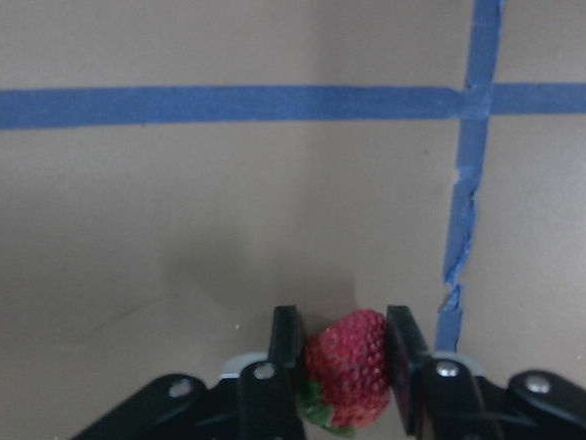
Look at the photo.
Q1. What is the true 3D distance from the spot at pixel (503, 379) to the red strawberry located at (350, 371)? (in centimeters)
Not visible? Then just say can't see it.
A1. 8.6 centimetres

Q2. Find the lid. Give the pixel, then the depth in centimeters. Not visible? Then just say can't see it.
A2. can't see it

